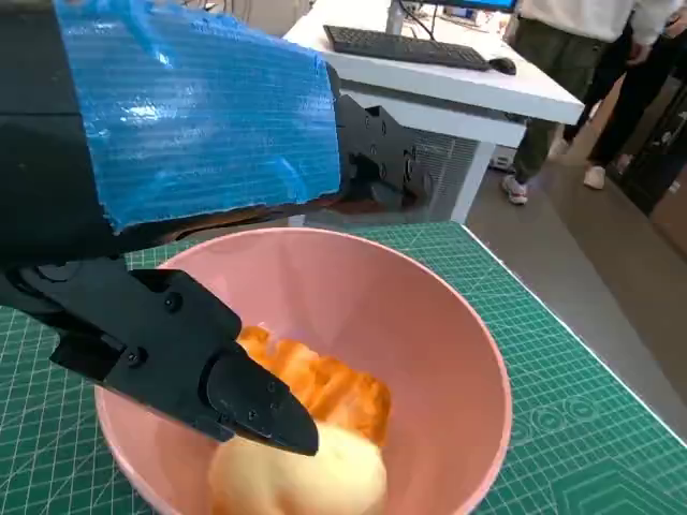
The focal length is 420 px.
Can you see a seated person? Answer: No
Estimate the distance from the camera to the bowl at pixel <440, 321>. Answer: 25.7 cm
